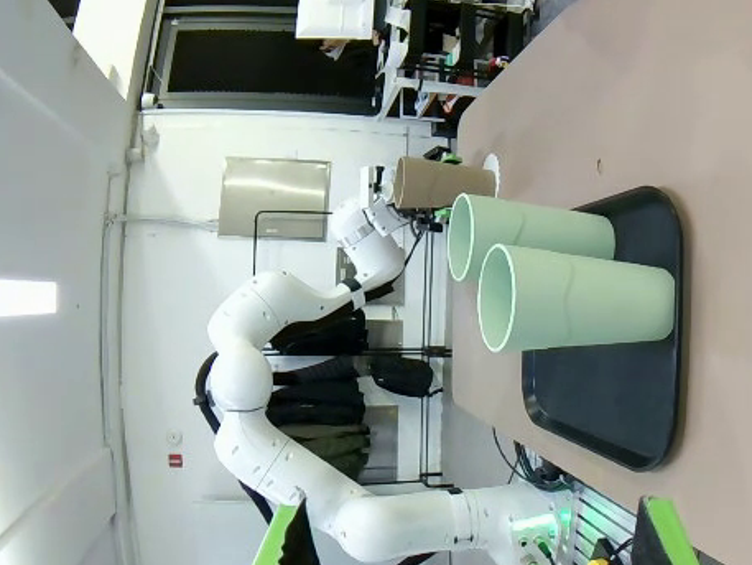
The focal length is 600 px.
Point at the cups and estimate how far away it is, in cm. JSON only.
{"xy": [571, 297], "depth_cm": 45.4}
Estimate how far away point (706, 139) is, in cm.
44.8
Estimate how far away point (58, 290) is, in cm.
276.3
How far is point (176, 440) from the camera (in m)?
3.984
